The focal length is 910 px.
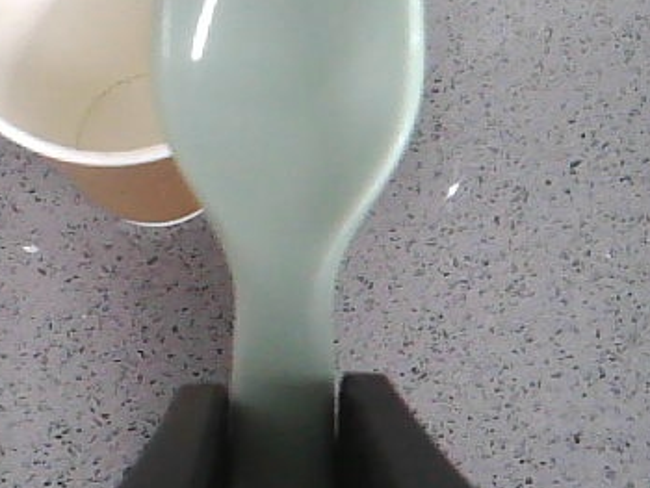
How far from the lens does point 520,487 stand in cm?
32.7

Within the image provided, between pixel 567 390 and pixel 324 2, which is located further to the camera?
pixel 567 390

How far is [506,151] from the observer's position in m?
0.355

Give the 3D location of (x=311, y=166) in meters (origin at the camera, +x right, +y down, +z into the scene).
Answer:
(-0.002, -0.012, 0.144)

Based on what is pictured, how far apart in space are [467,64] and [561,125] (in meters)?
0.044

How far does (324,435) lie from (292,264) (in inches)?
1.00

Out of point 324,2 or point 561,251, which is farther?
point 561,251

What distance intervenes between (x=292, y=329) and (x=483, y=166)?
24.3 centimetres

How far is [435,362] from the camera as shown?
0.334 metres

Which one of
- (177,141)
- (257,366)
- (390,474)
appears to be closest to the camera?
(390,474)

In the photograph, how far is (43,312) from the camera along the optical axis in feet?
1.069

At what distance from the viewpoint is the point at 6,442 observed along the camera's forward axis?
31.5cm

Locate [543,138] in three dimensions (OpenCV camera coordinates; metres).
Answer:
(0.084, -0.041, 0.357)

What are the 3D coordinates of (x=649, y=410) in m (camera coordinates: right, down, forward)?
(0.115, 0.060, 0.336)

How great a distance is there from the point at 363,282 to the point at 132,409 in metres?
0.094

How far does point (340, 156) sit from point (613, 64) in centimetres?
25.5

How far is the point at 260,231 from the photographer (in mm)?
134

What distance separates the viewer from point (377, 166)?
0.459ft

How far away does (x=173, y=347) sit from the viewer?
327mm

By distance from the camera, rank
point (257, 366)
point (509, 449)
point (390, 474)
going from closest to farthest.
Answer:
1. point (390, 474)
2. point (257, 366)
3. point (509, 449)

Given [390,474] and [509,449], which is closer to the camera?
[390,474]

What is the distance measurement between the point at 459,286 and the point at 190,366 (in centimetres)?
10.3

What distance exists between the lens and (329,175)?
143 millimetres
